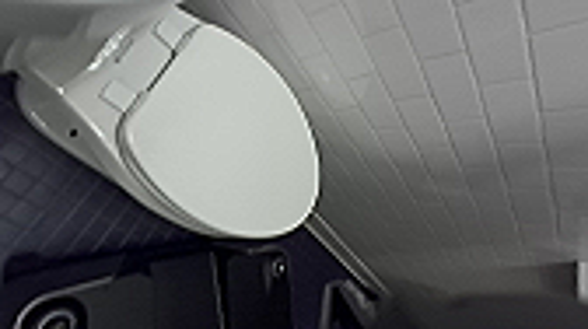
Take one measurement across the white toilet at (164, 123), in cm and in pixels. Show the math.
Physical size ~ 31.5 cm
Endpoints: (122, 184), (226, 35)
Size in the image = sqrt((226 - 122)**2 + (184 - 35)**2) = 182 px
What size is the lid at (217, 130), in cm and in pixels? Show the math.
Physical size ~ 40.2 cm
Endpoints: (158, 82), (309, 207)
Size in the image = sqrt((309 - 158)**2 + (207 - 82)**2) = 196 px
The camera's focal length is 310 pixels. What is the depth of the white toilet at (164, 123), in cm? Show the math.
Depth = focal length * physical size / size in the image = 310 * 31.5 / 182 = 53.7 cm
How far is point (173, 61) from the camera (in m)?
0.51
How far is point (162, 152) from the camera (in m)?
0.49
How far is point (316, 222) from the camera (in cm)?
139.9
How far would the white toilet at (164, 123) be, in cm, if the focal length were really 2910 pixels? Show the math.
Depth = focal length * physical size / size in the image = 2910 * 31.5 / 182 = 503.7 cm
